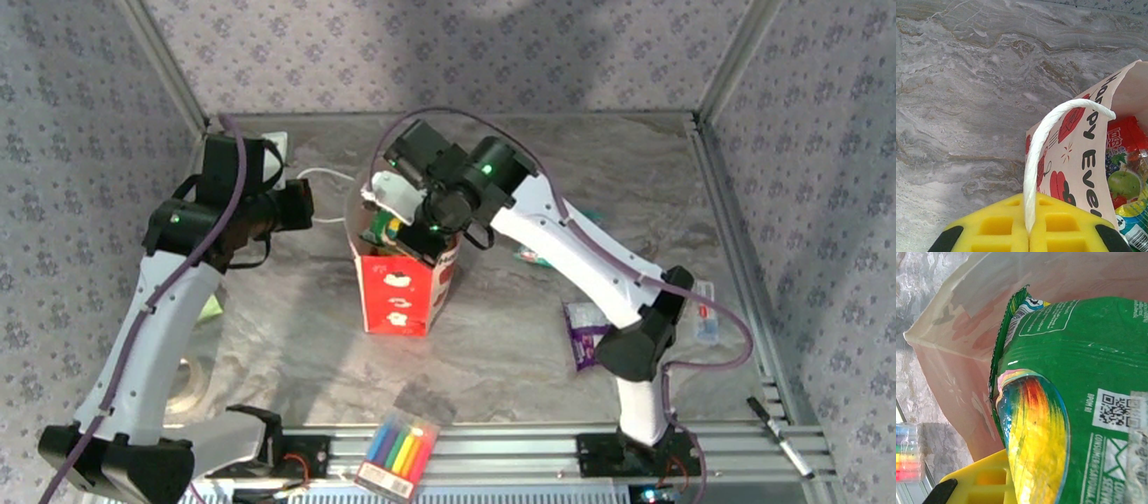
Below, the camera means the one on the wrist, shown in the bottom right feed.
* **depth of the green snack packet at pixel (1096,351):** 7 centimetres
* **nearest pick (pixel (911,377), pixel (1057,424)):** Pixel (1057,424)
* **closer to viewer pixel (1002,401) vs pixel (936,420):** Pixel (1002,401)
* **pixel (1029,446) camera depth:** 6 centimetres
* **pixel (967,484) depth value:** 6 centimetres
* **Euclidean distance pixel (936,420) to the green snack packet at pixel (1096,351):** 34 centimetres
